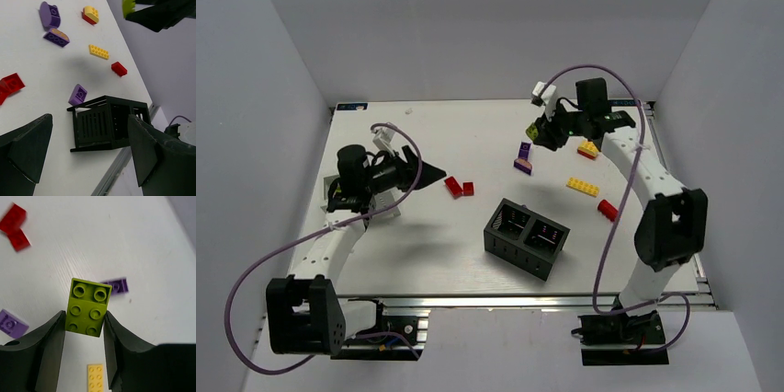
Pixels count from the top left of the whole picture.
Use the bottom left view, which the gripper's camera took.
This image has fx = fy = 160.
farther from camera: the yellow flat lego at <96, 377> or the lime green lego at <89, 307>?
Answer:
Probably the yellow flat lego.
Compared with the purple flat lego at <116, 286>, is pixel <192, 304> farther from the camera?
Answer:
yes
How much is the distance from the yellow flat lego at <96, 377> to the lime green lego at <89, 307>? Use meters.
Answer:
I get 0.264 m.
